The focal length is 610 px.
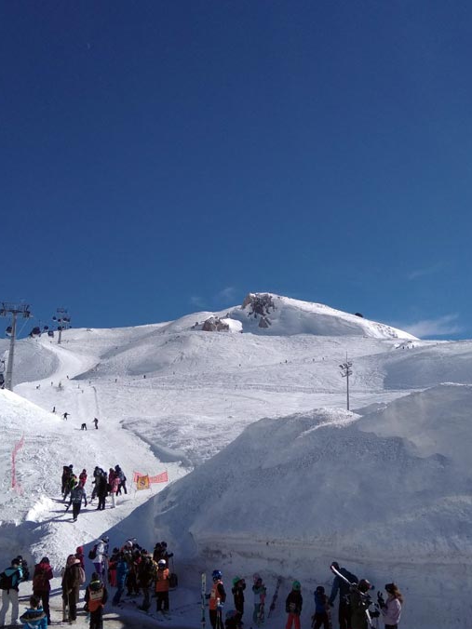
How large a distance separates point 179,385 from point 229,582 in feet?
213

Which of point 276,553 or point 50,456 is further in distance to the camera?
point 50,456

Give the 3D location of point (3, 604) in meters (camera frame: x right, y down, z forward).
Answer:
(-4.60, 5.75, 12.01)

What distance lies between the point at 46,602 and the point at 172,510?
19.0ft

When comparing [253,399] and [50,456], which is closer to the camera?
[50,456]

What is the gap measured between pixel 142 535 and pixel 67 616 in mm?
5338

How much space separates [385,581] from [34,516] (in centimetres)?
1276

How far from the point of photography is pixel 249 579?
45.3ft

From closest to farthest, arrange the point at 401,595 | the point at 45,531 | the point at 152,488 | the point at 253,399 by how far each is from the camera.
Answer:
the point at 401,595 < the point at 45,531 < the point at 152,488 < the point at 253,399

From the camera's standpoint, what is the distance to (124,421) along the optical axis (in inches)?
1893

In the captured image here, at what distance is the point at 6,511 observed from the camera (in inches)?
838

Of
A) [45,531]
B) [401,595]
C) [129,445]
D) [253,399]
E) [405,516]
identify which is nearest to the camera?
[401,595]

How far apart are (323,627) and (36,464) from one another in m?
20.4

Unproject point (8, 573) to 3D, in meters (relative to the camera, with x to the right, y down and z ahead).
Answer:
(-4.46, 5.11, 11.95)

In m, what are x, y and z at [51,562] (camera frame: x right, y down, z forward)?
(-5.29, 7.15, 17.44)

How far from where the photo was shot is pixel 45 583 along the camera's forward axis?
39.5 feet

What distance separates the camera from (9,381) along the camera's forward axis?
5945 cm

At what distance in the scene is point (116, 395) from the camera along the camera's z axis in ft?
226

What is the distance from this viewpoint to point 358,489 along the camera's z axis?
13.8 metres

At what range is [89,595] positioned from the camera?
11.1 metres

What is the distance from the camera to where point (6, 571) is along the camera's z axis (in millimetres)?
11998

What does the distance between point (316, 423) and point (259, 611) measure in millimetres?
6050

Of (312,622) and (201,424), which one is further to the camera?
(201,424)
